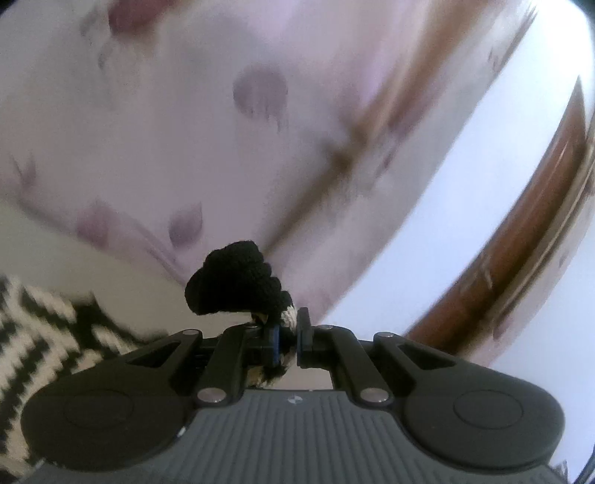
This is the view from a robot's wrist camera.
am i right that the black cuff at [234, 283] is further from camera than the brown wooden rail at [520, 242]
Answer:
no
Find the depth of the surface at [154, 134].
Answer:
12.0 in
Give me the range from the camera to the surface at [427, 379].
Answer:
2.4 in
